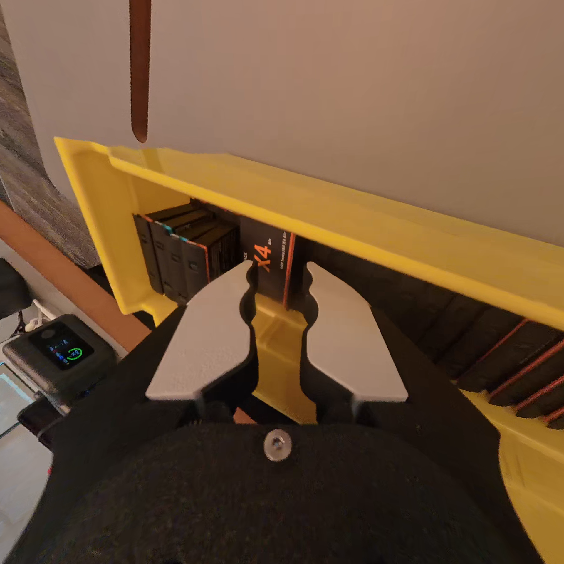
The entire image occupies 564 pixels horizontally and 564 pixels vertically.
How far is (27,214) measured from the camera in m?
2.19

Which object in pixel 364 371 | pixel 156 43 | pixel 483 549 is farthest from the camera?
pixel 156 43

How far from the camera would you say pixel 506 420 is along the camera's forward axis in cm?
12.9

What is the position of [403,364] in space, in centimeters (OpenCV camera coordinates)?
(3.7, 2.5, 7.1)

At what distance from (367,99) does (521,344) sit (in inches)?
5.70

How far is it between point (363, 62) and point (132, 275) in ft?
0.59

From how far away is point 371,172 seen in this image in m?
0.14

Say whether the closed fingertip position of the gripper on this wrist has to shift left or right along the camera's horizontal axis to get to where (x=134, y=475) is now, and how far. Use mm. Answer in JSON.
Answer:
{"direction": "left", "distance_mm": 26}

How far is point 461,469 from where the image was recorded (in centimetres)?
5.0

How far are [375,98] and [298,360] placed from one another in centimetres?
15.2

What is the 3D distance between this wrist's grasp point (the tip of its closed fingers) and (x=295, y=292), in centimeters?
2.4

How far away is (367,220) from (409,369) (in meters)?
0.05

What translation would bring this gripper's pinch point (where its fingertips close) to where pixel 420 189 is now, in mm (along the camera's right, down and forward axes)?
(80, -44, -8)

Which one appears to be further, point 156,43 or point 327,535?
point 156,43

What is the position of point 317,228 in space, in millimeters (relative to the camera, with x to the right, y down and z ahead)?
(10, -15, 65)

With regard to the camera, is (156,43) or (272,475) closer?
(272,475)

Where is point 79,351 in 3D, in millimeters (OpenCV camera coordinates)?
(-208, 71, 243)

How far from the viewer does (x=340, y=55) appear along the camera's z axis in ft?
0.40

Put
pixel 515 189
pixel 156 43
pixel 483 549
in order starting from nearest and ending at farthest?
pixel 483 549, pixel 515 189, pixel 156 43

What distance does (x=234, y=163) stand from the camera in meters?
0.15

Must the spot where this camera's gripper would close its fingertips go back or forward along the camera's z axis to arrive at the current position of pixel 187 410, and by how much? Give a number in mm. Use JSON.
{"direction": "back", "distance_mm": 83}

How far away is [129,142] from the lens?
22.3cm

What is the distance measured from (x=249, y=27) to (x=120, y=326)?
27.7 centimetres

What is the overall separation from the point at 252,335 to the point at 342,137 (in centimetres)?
12.9

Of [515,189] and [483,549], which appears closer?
[483,549]

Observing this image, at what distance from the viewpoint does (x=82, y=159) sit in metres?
0.11

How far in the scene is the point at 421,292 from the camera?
12.2 centimetres
